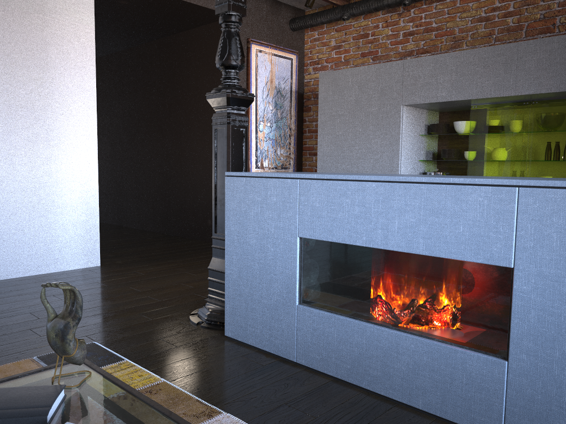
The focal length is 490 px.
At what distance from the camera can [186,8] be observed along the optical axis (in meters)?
4.85

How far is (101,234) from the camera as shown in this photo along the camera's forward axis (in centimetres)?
606

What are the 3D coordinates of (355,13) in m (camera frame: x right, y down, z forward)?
(0.75, -2.09, 5.07)

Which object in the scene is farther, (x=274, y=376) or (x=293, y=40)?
(x=293, y=40)

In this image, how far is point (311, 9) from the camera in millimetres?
5787

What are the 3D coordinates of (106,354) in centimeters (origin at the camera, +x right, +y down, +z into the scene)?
(-80, 63, 223)

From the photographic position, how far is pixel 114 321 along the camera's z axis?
2733mm

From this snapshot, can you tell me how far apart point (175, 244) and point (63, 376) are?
4.37 metres

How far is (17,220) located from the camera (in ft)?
12.2

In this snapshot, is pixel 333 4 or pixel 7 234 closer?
pixel 7 234

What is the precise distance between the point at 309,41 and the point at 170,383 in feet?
15.8

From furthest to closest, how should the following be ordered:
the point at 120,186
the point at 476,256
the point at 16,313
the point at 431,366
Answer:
1. the point at 120,186
2. the point at 16,313
3. the point at 431,366
4. the point at 476,256

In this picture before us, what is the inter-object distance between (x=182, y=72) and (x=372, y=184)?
14.7 feet

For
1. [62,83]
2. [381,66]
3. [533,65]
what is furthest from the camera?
[381,66]

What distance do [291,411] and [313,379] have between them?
29 cm

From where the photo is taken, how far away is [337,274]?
1.99 meters

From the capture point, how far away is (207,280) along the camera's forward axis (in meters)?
3.72

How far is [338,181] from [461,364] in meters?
0.79

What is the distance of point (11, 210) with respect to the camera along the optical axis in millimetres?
3669

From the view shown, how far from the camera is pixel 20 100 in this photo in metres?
3.66

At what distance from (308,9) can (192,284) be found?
3812 millimetres

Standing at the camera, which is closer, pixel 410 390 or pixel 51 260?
pixel 410 390

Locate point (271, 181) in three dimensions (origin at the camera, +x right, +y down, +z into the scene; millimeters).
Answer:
(-53, -149, 2187)
